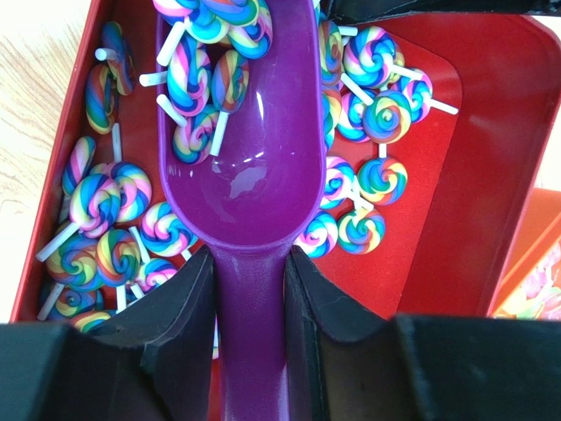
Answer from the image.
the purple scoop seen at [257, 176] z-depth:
11.6 cm
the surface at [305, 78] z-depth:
11.1 cm
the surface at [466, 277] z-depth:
20.1 cm
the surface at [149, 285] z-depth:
17.8 cm
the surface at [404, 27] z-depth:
19.3 cm
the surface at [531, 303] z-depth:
31.8 cm
